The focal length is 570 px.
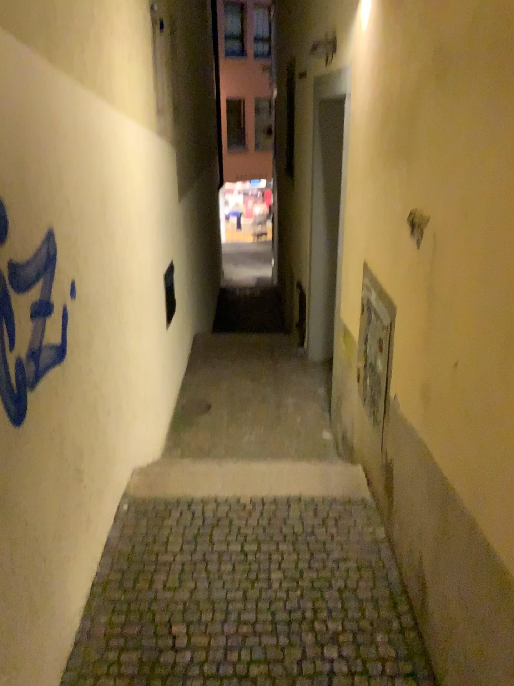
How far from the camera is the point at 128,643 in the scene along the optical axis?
2176mm

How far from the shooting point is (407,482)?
241 centimetres

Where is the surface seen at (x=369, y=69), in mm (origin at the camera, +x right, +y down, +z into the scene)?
(627, -1467, 3152)

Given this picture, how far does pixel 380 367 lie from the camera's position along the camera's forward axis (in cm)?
288

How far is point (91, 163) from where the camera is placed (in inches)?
100

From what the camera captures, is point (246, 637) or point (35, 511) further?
point (246, 637)

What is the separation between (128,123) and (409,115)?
1.80 metres

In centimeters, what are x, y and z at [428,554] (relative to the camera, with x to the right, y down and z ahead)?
(64, 81, 212)

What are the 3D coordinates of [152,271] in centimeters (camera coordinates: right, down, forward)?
(-74, -46, 409)

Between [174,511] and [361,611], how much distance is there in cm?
112

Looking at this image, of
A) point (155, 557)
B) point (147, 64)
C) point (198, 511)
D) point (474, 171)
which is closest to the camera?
point (474, 171)

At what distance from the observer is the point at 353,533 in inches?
108

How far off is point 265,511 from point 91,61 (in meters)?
2.33

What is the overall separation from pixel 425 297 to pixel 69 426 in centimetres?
143

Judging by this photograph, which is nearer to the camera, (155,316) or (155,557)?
(155,557)

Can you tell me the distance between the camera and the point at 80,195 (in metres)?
2.37

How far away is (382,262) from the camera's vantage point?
283 centimetres

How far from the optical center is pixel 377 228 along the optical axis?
2949 millimetres

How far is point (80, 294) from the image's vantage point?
7.65ft

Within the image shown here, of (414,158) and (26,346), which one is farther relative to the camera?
(414,158)

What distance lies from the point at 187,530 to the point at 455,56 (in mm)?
2312

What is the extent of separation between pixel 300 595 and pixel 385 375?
42.4 inches

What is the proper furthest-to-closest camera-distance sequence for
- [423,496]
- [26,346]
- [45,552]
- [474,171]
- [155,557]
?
[155,557] → [423,496] → [45,552] → [26,346] → [474,171]
